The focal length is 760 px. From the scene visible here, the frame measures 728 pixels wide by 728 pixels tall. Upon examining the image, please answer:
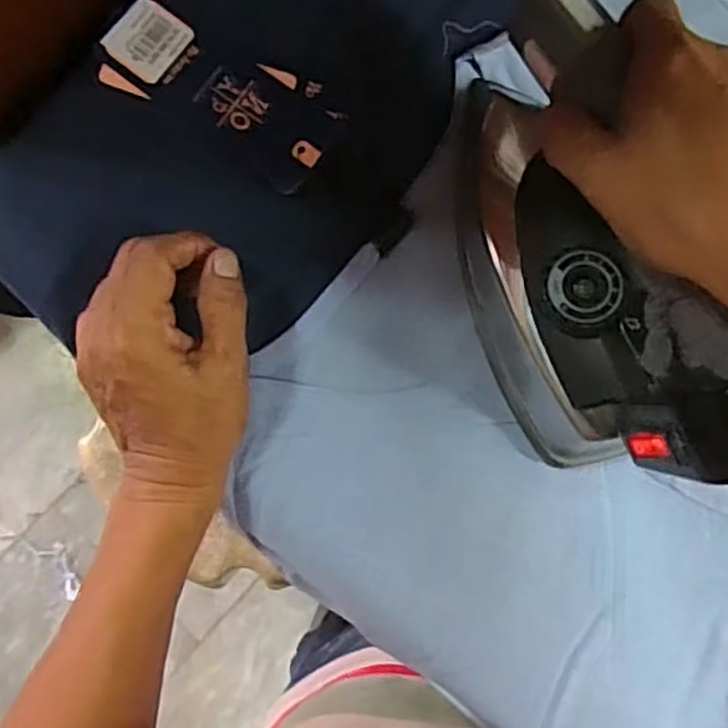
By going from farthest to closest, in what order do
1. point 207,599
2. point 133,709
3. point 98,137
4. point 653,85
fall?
point 207,599, point 98,137, point 133,709, point 653,85

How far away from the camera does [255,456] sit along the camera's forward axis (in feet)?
1.199

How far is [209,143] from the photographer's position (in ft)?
1.215

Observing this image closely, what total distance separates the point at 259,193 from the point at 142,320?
0.098m

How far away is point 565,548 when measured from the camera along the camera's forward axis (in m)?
0.378

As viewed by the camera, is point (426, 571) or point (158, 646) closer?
point (158, 646)

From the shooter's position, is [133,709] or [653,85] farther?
[133,709]

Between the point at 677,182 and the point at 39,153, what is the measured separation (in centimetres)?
28.2

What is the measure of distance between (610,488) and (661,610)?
0.066 m

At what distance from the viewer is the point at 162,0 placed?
1.244ft

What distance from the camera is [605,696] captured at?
0.376 meters

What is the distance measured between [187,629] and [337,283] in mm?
951

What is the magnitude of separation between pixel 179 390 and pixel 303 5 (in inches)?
8.17

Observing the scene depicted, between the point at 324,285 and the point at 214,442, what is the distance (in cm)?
9.5

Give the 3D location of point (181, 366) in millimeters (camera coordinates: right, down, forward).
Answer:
(-75, 1, 315)

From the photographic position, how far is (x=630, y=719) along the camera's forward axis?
37.5 cm

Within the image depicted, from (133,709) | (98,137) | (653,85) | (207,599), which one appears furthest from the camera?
(207,599)

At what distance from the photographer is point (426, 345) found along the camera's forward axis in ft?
1.247

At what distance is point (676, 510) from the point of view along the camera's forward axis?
1.270ft

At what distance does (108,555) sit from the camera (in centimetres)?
32.7

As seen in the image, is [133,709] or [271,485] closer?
[133,709]

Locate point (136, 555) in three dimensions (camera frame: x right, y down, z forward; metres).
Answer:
(-0.095, 0.080, 0.322)

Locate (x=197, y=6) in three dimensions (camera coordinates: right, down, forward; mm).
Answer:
(-83, -179, 380)
